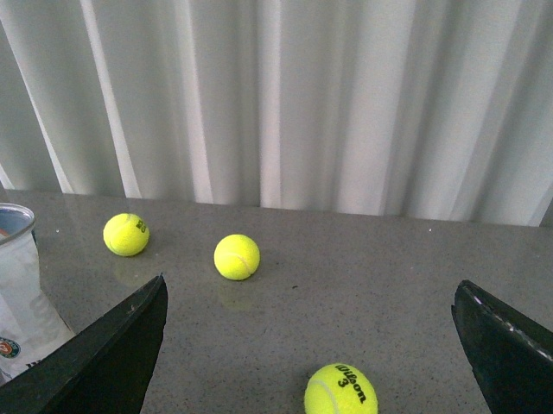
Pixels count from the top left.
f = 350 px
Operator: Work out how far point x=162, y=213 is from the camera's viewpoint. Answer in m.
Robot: roughly 0.688 m
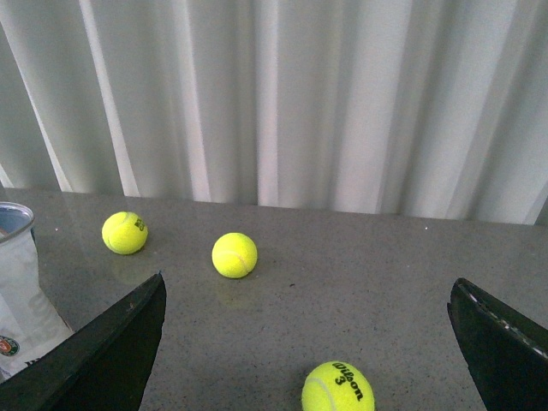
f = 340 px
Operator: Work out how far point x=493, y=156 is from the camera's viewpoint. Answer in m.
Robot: roughly 0.660 m
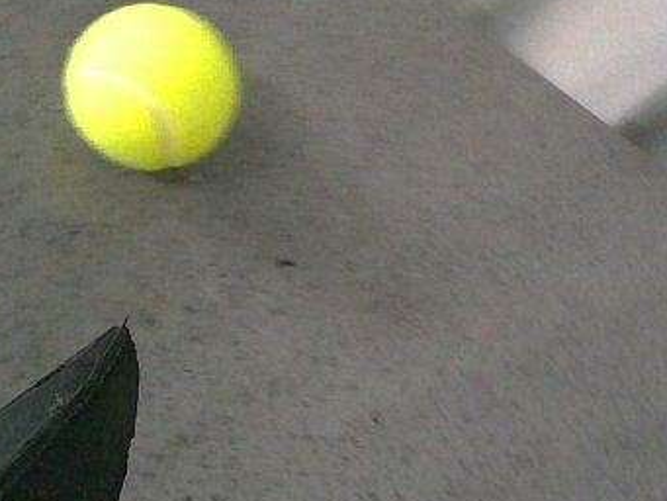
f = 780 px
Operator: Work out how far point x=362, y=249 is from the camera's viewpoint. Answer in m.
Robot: roughly 0.384 m
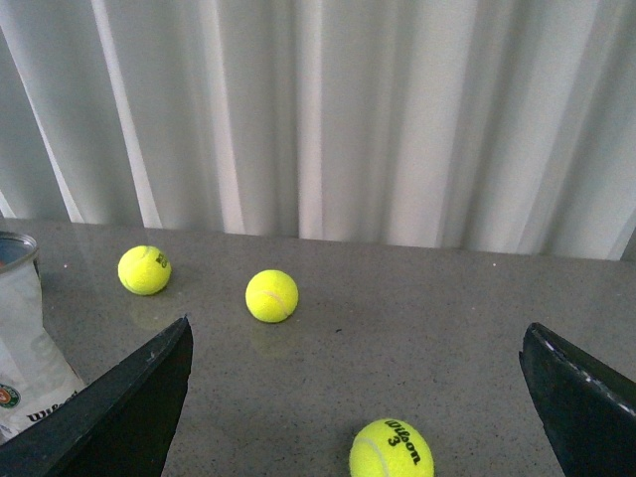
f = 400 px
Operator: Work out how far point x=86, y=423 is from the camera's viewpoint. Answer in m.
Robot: roughly 0.064 m
